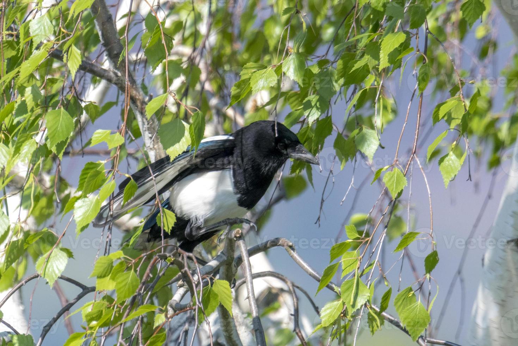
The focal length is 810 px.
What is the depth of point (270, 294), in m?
0.804
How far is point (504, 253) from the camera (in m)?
0.569
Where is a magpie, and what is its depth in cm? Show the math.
Position in the image: (210, 181)
Endpoints: (96, 226), (298, 140)
Apparent size = √((298 − 96)² + (226 − 140)²) = 220 px
Real size ≈ 20.0 cm
Distance from the camera = focal length × real size / apparent size = 810 × 20.0 / 220 = 73.6 cm
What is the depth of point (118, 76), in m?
0.671
